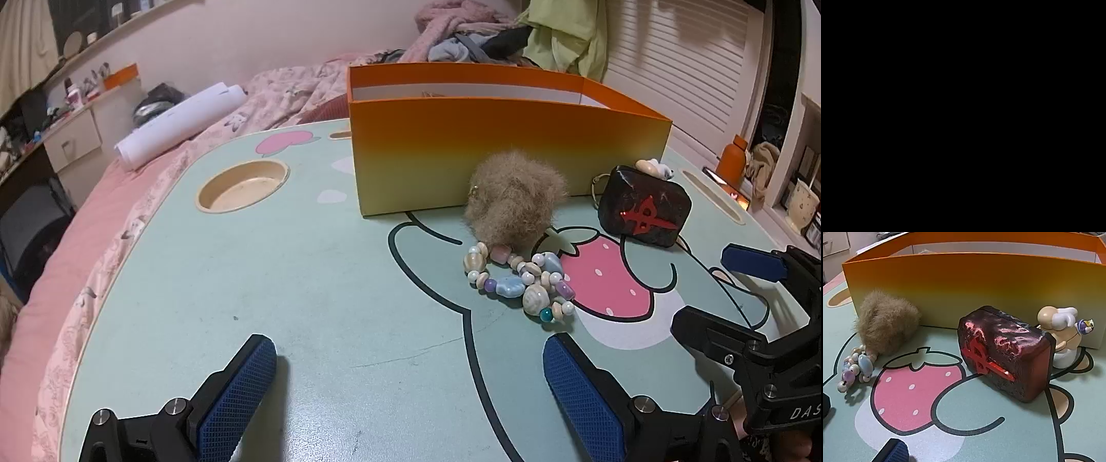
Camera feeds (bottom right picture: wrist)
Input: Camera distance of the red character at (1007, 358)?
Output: Roughly 4.6 in from the viewpoint.
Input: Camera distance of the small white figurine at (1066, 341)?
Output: Roughly 5.1 in from the viewpoint.
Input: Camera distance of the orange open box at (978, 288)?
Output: Roughly 6.5 in from the viewpoint.
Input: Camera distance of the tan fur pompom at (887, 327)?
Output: Roughly 6.1 in from the viewpoint.
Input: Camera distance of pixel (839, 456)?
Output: Roughly 4.5 in from the viewpoint.
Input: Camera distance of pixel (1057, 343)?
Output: Roughly 5.2 in from the viewpoint.
